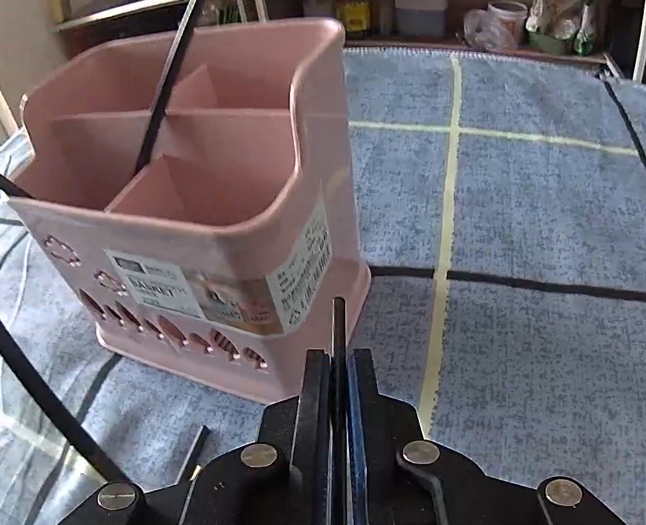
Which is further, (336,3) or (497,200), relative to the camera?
(336,3)

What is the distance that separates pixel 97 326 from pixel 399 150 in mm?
240

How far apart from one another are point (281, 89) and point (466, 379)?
0.499ft

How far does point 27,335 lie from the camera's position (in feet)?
0.813

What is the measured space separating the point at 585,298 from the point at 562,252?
3.4 centimetres

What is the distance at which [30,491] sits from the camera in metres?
0.178

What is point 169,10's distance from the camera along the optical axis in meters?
1.202

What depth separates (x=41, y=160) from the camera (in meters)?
0.190

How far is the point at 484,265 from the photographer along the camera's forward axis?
0.241 metres

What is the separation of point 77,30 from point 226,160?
59.81 inches

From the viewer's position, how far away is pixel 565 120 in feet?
1.098

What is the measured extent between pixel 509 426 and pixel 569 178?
190 millimetres

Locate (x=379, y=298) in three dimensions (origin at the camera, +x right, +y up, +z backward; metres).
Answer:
(0.030, -0.019, -0.239)

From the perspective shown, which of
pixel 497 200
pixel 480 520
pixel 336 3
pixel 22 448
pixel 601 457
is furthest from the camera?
pixel 336 3

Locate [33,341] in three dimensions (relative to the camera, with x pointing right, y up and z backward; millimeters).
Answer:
(-182, -51, -243)

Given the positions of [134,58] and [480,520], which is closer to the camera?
[480,520]

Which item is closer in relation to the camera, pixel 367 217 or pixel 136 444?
pixel 136 444

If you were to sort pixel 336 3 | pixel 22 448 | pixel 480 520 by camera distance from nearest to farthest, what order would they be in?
1. pixel 480 520
2. pixel 22 448
3. pixel 336 3

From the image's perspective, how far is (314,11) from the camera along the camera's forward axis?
4.235 feet

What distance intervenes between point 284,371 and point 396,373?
5.3 cm

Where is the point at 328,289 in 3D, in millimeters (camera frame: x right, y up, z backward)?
(2, -12, -196)

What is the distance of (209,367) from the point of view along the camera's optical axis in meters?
0.210

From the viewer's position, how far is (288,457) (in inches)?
3.18
